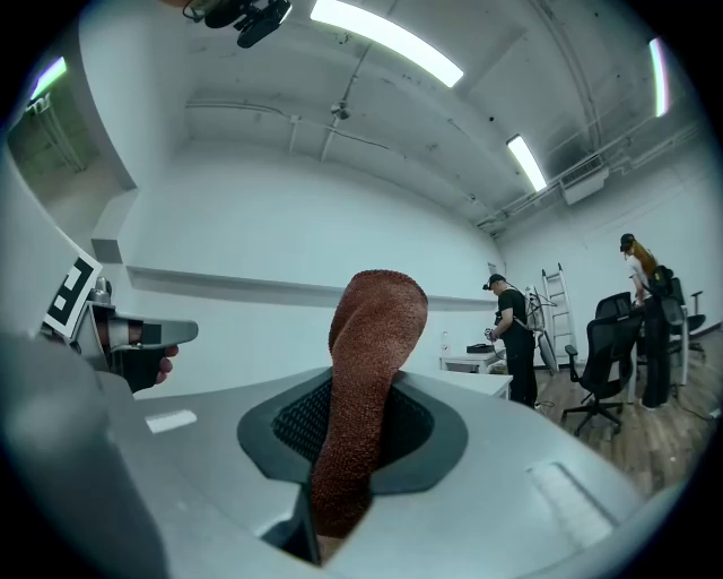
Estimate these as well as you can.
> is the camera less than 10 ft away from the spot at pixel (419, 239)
yes
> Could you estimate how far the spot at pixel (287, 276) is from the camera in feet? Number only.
4.2
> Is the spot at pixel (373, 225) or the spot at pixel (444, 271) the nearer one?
spot at pixel (373, 225)
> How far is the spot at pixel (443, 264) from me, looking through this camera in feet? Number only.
7.0
